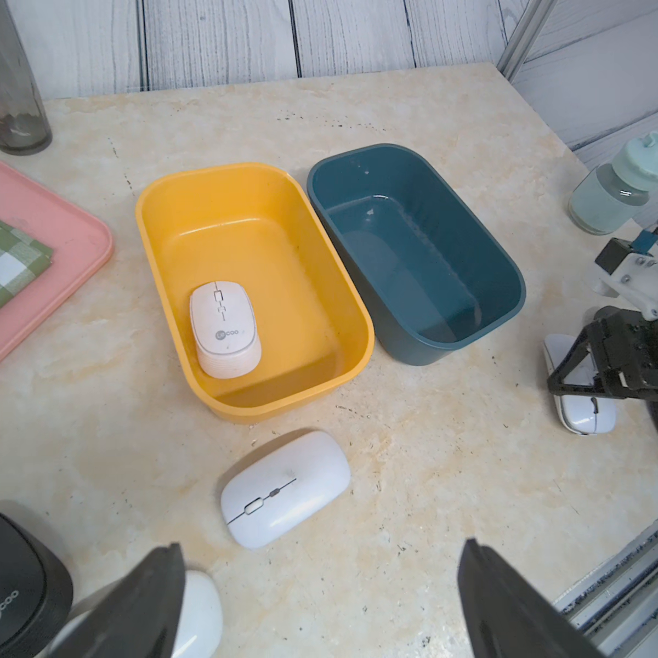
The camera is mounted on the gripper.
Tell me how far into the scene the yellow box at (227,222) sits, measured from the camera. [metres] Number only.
0.412
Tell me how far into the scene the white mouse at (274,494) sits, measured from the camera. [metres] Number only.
0.285
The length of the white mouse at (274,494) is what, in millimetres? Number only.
106
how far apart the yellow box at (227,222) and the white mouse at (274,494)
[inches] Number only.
10.9
